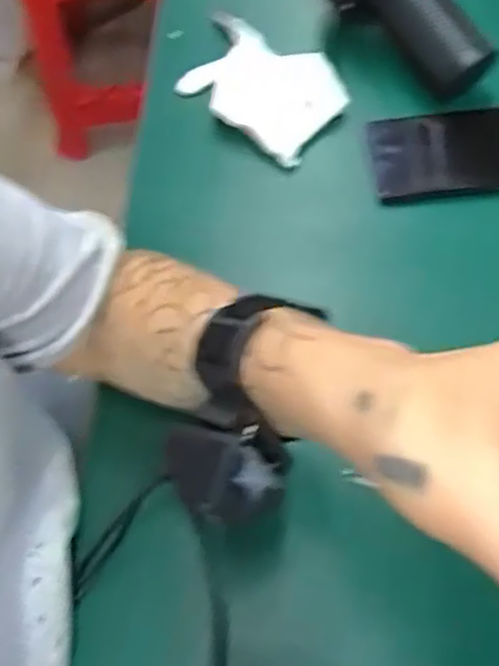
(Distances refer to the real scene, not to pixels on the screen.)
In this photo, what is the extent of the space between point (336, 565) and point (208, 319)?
0.786 feet

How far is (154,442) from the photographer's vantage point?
446mm

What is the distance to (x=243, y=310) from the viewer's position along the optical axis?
31.3 cm

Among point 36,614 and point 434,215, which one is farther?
point 434,215

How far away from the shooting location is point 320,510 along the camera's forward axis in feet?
1.683

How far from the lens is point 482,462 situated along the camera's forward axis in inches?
8.03

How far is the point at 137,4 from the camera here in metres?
1.526

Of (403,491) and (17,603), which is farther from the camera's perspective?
(17,603)

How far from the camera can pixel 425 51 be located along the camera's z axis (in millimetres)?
518

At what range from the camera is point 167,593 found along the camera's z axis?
42.8 cm

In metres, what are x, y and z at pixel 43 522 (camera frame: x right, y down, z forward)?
(-0.106, 0.096, 0.399)

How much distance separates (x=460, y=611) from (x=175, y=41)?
471 mm

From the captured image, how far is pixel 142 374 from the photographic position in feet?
1.211

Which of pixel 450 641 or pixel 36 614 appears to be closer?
pixel 36 614

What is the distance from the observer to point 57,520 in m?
0.407

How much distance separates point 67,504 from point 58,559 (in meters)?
0.027

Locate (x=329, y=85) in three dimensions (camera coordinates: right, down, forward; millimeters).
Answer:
(62, -191, 528)

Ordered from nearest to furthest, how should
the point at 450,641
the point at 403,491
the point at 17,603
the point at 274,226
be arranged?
the point at 403,491 < the point at 17,603 < the point at 450,641 < the point at 274,226

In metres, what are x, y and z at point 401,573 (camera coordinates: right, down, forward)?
(0.100, 0.153, 0.487)

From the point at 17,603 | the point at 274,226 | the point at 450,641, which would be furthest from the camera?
the point at 274,226

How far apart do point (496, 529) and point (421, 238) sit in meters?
0.324

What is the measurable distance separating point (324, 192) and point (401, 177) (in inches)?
2.25

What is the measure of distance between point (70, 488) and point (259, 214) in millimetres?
232
